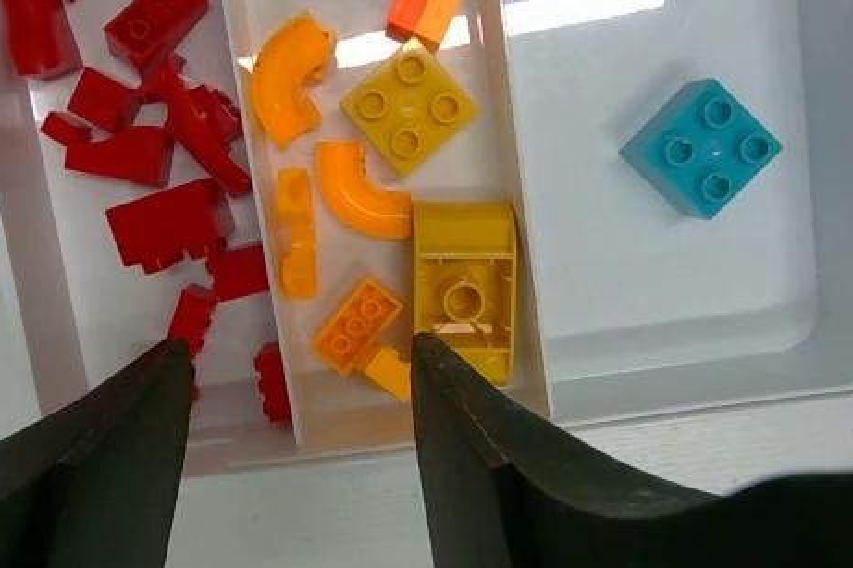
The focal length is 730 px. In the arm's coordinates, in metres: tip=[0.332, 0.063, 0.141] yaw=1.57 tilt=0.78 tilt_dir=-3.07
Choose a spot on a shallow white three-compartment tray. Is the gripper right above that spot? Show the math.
Shallow white three-compartment tray: at (842, 345)
Going straight down, the gripper lands at: (336, 281)
Error right in the image ≈ 0.164 m
Error up in the image ≈ -0.020 m
Image right, in the arm's axes = (cos(yaw), sin(yaw)) = (cos(1.57), sin(1.57)) = (0.001, 1.000)
Image up, in the arm's axes = (-sin(yaw), cos(yaw)) = (-1.000, 0.001)
Move = error right × image right + error up × image up = 0.164 × (0.001, 1.000) + (-0.020) × (-1.000, 0.001) = (0.020, 0.164) m
Goal = tip + move = (0.332, 0.063) + (0.020, 0.164) = (0.352, 0.227) m
Distance to move = √(0.020² + 0.164²) = 0.165 m
Lined up (within 0.02 m)? 0.165 ≥ 0.02, so no
